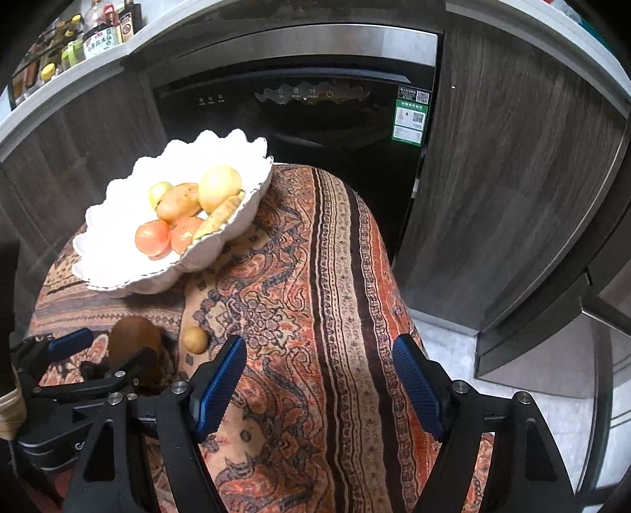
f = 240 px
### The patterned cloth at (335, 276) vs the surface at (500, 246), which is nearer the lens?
the patterned cloth at (335, 276)

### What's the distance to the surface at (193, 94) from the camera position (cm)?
37.5 cm

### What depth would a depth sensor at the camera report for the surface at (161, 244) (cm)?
23.5 cm

